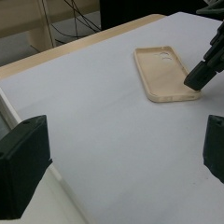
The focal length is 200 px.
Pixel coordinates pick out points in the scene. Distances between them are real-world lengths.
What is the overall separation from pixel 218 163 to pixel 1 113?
0.23m

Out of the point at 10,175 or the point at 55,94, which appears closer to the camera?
the point at 10,175

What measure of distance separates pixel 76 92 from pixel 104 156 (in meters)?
0.14

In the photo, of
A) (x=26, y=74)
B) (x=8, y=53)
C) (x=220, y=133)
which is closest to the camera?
(x=220, y=133)

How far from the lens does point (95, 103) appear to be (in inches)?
12.19

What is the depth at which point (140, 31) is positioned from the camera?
52.1cm

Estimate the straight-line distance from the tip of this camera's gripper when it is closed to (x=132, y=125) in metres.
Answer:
0.16

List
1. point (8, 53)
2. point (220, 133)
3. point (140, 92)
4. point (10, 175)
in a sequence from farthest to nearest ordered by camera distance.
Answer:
point (8, 53) > point (140, 92) > point (220, 133) > point (10, 175)

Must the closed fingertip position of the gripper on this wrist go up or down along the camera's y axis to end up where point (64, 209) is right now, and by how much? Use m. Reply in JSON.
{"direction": "down", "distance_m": 0.085}

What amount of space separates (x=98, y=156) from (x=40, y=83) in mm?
192

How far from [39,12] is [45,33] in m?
0.17

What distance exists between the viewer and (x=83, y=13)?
1.73 meters

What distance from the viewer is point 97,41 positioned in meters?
0.54

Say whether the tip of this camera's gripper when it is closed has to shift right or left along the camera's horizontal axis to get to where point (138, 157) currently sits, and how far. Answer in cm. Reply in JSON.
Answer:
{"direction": "right", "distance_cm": 2.1}

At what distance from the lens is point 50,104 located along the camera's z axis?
31.1 cm

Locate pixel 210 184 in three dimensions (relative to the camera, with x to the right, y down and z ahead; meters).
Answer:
(0.100, 0.073, 0.204)

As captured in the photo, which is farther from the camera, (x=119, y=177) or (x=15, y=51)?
(x=15, y=51)

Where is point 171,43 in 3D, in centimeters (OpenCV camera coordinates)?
(13.4, -15.5, 45.7)

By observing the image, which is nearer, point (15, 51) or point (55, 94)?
point (55, 94)

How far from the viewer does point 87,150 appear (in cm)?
24.2

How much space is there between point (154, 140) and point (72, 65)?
0.23 meters

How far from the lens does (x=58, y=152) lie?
0.24 metres

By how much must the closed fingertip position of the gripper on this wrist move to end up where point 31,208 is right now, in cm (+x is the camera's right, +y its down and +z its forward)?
(-8.6, 8.5, 7.8)

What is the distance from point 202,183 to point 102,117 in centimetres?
14.7

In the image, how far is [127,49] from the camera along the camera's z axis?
446 millimetres

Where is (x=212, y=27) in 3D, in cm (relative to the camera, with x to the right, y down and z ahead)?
(25.8, -21.8, 52.0)

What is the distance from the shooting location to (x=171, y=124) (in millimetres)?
269
